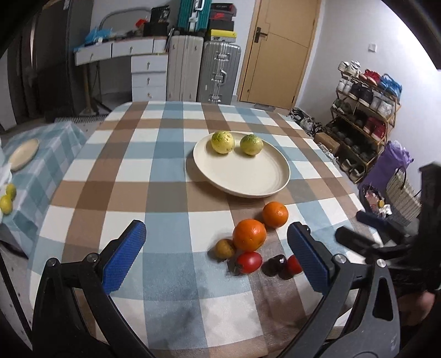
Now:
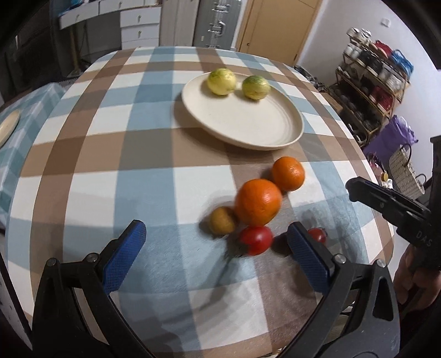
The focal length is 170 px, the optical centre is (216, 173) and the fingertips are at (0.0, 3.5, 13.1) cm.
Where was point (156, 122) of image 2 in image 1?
[173, 176]
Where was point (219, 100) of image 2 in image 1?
[221, 158]
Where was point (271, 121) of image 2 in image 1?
[264, 172]
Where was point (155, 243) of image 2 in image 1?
[174, 265]
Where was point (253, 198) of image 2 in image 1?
[244, 231]
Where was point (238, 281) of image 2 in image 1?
[237, 293]
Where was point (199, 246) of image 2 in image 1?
[207, 268]
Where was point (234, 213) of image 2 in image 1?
[233, 244]
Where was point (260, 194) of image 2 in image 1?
[249, 228]
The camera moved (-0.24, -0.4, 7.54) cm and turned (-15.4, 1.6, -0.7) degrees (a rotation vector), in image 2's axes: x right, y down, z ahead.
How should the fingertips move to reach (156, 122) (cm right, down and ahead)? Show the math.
Same point in image 1: (173, 176)
Lens distortion: too large to triangulate
Estimated depth ~ 24.6 cm
Right of the camera ~ -9.3 cm
Down from the camera ~ -8.0 cm
Offset = (right, down, depth) - fingertips = (-9.3, -8.0, 24.6) - (0.0, 3.5, 13.1) = (-9.3, -11.5, 11.5) cm
Would the fingertips close on that exact spot? no
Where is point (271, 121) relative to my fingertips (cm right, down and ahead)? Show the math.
Same point in image 1: (264, 172)
Lens distortion: too large to triangulate
Estimated depth ~ 29.2 cm
Right of the camera ~ 10.3 cm
Down from the camera ~ -9.6 cm
Offset = (right, down, depth) - fingertips = (10.3, -9.6, 29.2) - (0.0, 3.5, 13.1) = (10.3, -13.1, 16.1) cm
Would the fingertips close on that exact spot? no
